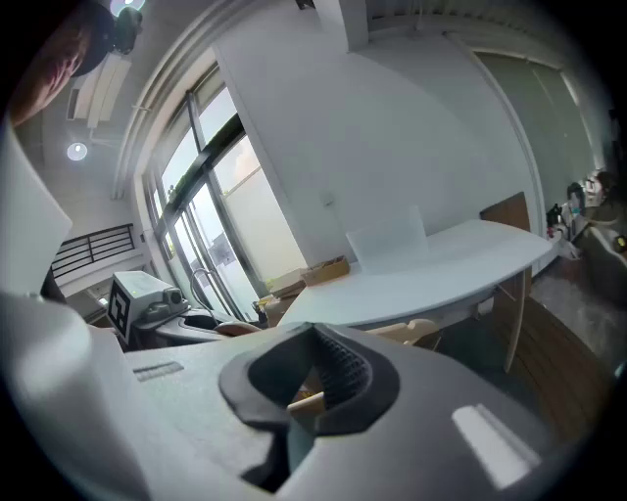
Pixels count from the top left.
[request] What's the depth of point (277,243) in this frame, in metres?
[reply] about 1.736 metres
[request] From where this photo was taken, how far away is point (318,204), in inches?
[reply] about 45.0 inches
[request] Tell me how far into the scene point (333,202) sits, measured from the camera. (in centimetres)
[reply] about 110.6 centimetres
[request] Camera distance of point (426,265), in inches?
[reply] about 22.3 inches
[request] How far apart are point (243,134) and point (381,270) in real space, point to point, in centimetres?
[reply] about 218.4 centimetres
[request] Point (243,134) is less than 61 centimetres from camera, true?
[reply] no
